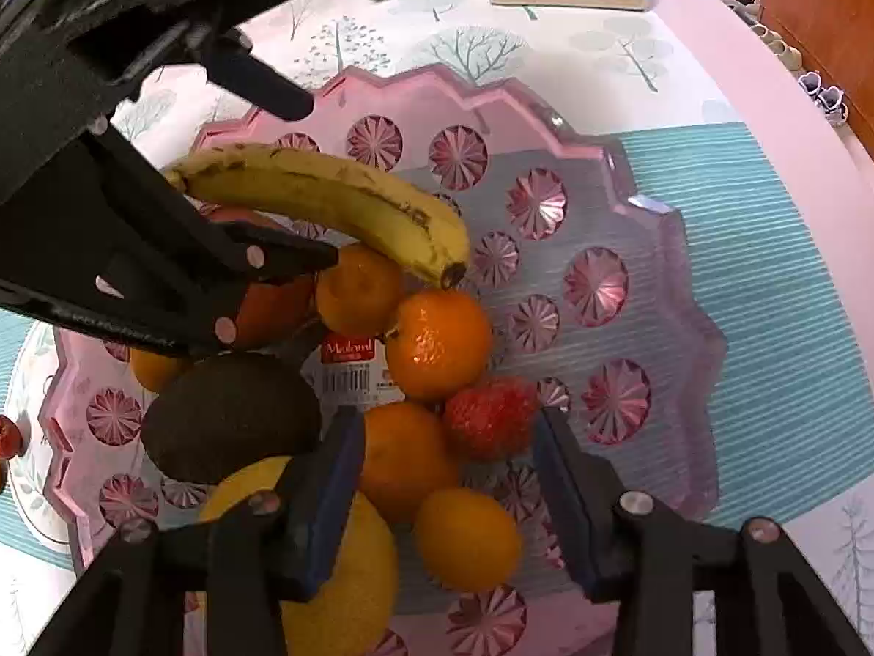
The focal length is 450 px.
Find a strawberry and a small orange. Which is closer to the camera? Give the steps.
Strawberry: pixel (491, 408), depth ≈ 14.1 cm
Small orange: pixel (469, 540), depth ≈ 11.6 cm
Depths: 11.6 < 14.1
Closer: small orange
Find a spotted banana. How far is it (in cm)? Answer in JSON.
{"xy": [330, 196], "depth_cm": 17.7}
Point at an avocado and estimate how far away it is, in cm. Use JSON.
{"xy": [227, 415], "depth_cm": 14.5}
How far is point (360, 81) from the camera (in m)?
0.191
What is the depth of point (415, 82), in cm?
18.5
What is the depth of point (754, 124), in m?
0.233
